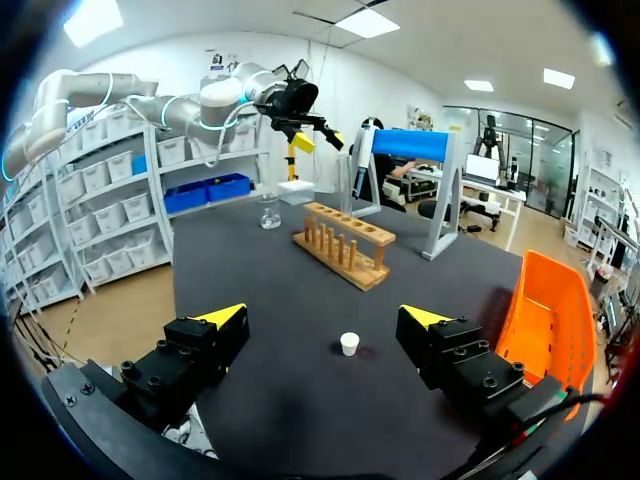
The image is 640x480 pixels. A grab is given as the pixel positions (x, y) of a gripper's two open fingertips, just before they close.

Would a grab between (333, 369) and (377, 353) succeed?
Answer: No

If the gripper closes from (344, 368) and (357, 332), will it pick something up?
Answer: Yes

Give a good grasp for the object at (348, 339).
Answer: [[331, 347], [366, 349]]

